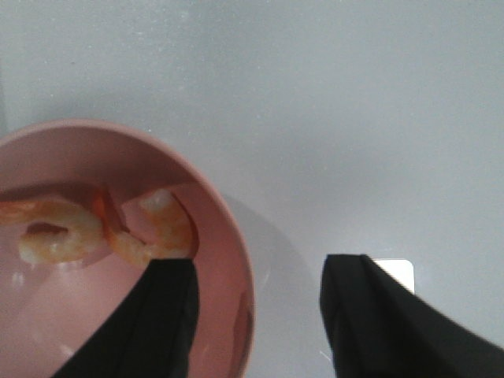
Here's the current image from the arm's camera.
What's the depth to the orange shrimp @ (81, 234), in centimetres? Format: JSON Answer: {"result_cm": 18.4}
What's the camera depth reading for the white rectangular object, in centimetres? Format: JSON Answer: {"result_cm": 19.0}
